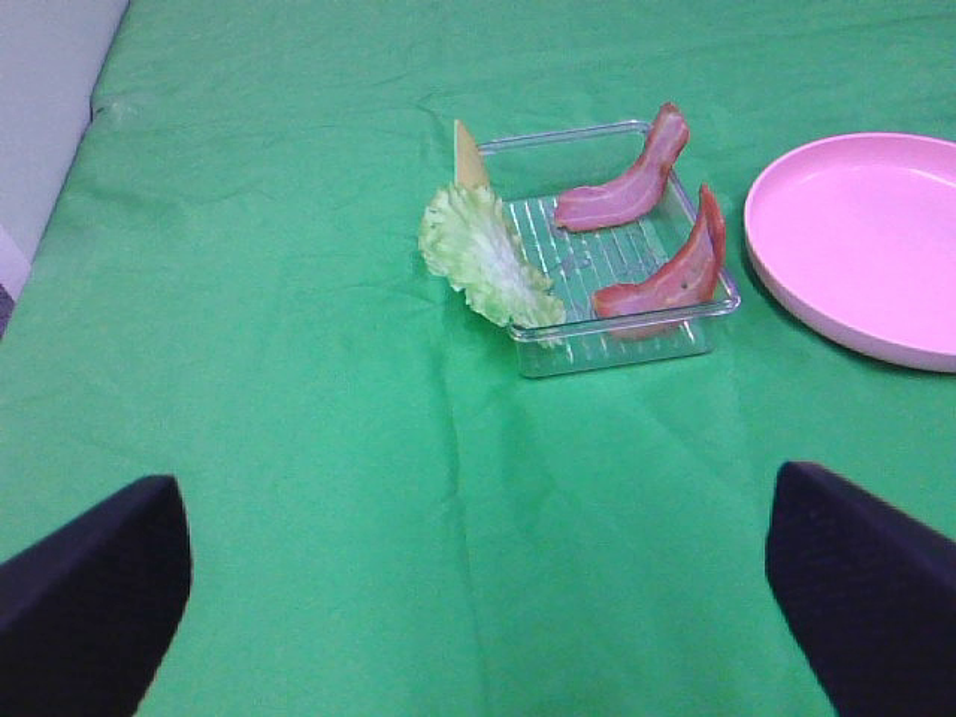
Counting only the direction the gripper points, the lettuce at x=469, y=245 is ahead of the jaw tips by 32.5 centimetres.
